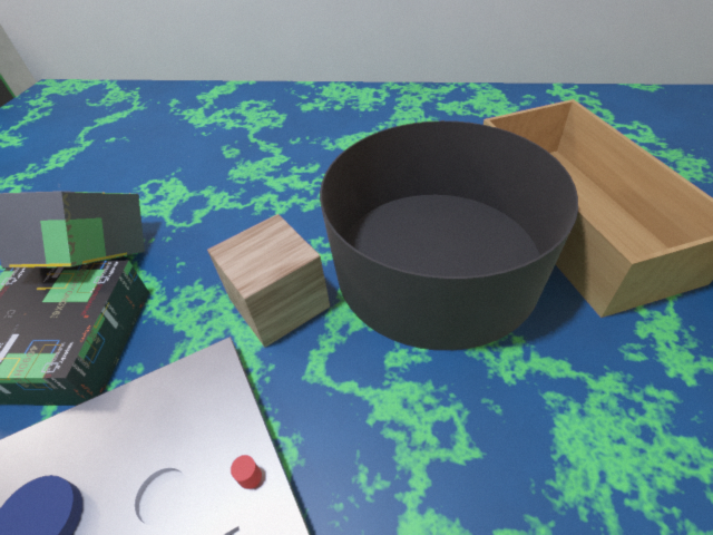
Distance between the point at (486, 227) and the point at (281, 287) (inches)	6.8 inches
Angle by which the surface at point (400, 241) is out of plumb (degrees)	90°
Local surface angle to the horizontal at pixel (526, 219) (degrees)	87°
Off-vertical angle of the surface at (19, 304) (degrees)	90°
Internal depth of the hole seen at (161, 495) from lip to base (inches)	0.2 inches
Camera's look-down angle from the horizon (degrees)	47°
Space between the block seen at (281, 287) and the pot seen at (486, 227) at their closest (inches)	0.4 inches
